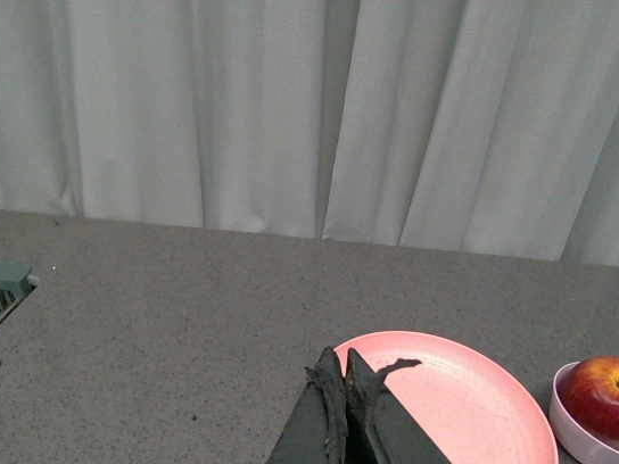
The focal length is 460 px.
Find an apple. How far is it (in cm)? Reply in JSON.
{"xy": [607, 392], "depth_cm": 40.3}
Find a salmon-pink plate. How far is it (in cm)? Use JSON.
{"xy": [472, 408], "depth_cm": 45.6}
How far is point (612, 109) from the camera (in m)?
0.618
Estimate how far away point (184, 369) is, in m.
0.490
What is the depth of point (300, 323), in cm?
56.4
